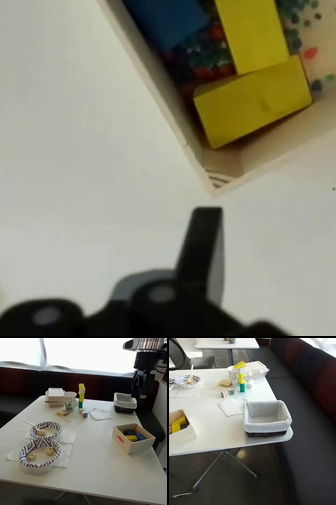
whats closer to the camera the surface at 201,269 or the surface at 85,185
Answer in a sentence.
It looks like the surface at 201,269 is nearer.

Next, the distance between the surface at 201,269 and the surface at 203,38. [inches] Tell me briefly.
9.3 inches

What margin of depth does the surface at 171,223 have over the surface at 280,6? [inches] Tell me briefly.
About 2.0 inches further away.

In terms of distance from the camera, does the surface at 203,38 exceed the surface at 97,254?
no

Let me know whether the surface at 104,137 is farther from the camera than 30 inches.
no

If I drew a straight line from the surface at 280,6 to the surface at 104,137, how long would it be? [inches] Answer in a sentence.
It comes to 4.8 inches.

